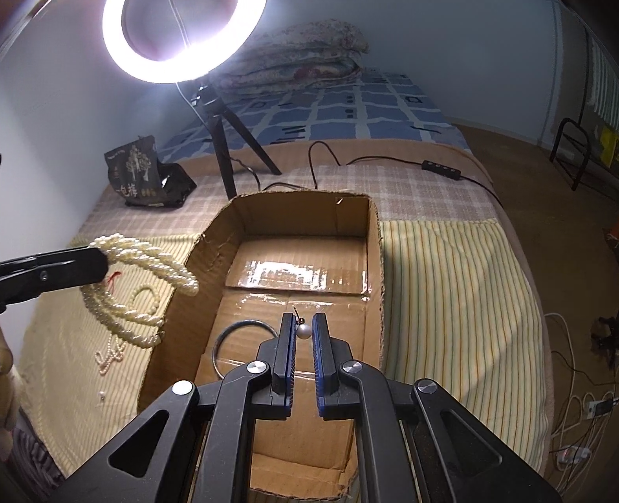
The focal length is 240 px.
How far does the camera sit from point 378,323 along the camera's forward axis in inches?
6.22

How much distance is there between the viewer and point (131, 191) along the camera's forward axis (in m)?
0.393

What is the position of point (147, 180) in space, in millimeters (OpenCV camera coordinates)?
(-296, -133, 358)

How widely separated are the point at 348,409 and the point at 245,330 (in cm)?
17.6

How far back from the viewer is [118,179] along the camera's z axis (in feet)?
1.291

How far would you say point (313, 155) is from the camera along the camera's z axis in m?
0.424

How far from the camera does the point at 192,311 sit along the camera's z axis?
0.678 feet

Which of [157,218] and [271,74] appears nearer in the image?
[157,218]

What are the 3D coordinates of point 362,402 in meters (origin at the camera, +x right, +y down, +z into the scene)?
(0.016, 0.045, 0.061)

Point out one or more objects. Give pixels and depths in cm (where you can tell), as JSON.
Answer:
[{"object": "open cardboard box", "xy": [371, 248]}, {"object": "twisted pearl rope", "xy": [143, 263]}, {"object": "pearl earring", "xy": [304, 331], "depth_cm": 11.7}, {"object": "bed", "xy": [446, 271], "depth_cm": 22.7}, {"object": "ring light", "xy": [183, 39]}]

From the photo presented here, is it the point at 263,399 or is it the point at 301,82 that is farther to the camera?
the point at 301,82

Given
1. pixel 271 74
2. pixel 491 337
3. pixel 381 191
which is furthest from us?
pixel 271 74

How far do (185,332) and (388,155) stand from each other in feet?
1.344

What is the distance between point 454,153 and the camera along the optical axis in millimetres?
389

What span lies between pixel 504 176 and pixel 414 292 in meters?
1.131

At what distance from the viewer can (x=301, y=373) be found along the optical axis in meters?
0.188

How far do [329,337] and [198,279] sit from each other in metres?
0.173

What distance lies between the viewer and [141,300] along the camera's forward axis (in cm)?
26.8
